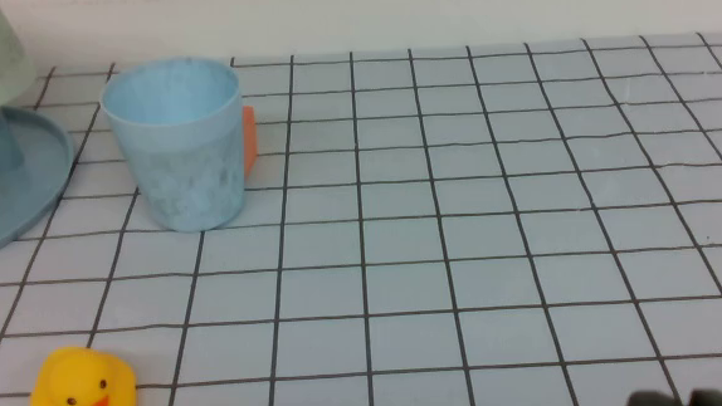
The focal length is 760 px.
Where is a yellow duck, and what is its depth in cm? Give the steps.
Position in the image: (84, 392)
Edges: (32, 395), (135, 395)
Apparent size = 135 - 32 = 103 px
True size ≈ 4.4 cm
Depth = focal length · true size / apparent size = 760 · 4.4 / 103 = 32.5 cm
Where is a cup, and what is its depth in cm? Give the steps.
Position in the image: (174, 109)
Edges: (155, 62), (227, 220)
Apparent size = √((227 - 155)² + (220 - 62)²) = 174 px
True size ≈ 10.2 cm
Depth = focal length · true size / apparent size = 760 · 10.2 / 174 = 44.6 cm
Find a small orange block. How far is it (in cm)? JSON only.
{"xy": [252, 126], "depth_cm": 48.4}
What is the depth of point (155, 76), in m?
0.451
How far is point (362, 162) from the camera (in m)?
0.494
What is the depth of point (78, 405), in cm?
31.9
